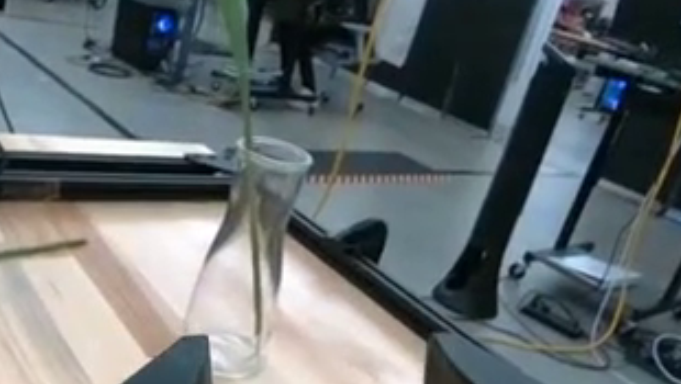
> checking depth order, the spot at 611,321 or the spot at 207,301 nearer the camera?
the spot at 207,301
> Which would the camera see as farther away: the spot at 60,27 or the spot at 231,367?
the spot at 60,27
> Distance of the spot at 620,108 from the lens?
3.21m
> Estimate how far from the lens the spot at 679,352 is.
2.99m
